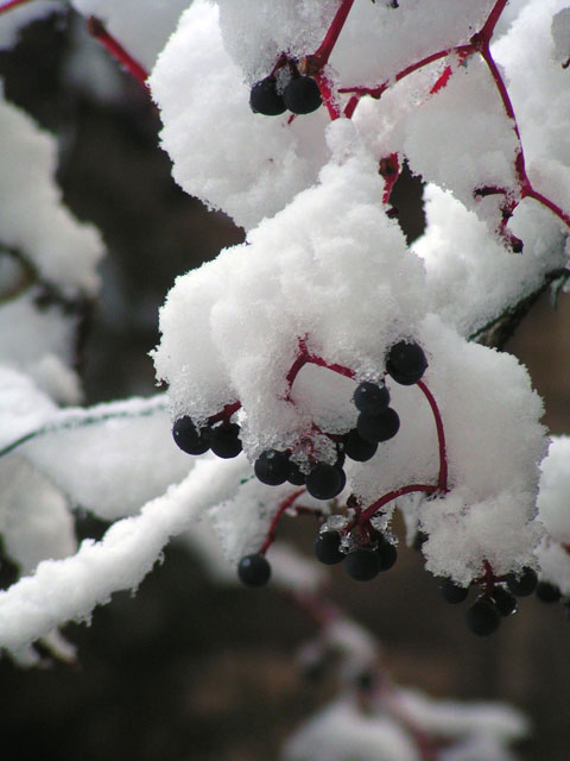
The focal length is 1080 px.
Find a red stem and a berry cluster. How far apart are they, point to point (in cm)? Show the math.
Red stem: at (439, 436), depth ≈ 17.6 cm
Berry cluster: at (356, 438), depth ≈ 16.5 cm
Gap across the image ≈ 1.4 cm
Depth gap = 17.6 - 16.5 = 1.1 cm
Straight-line distance = √(gap across the image² + depth gap²) = √(1.4² + 1.1²) = 1.8 cm
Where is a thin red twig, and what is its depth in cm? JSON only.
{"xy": [116, 50], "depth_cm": 23.3}
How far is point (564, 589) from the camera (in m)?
0.220
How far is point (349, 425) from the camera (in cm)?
16.9
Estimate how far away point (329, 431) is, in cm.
16.9
